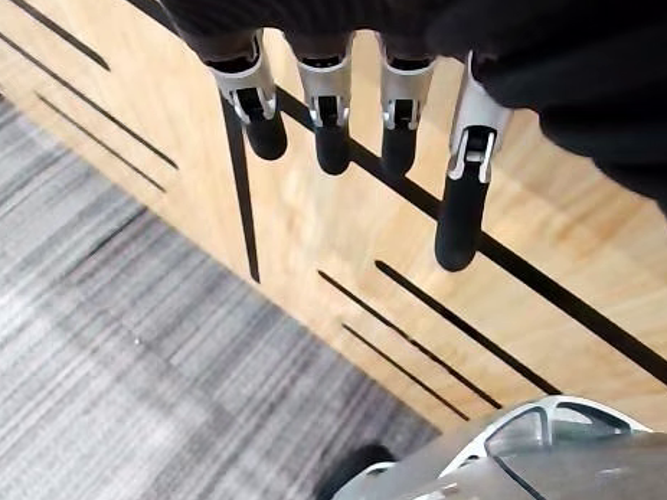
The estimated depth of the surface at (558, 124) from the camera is 57 mm.
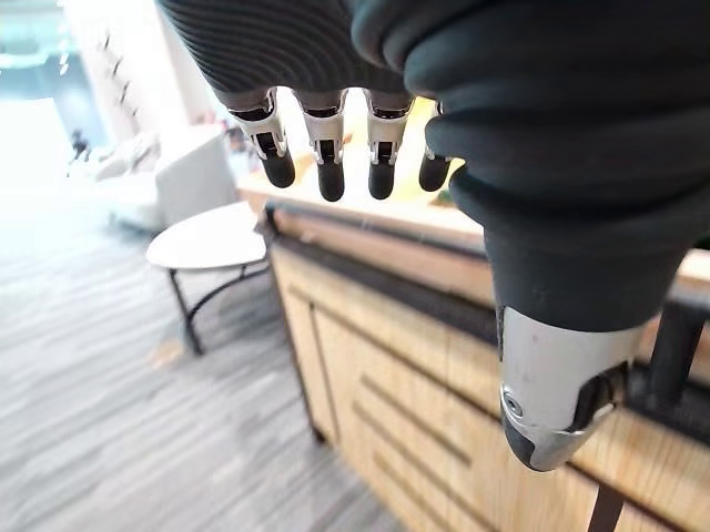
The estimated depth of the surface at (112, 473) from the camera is 835 mm.
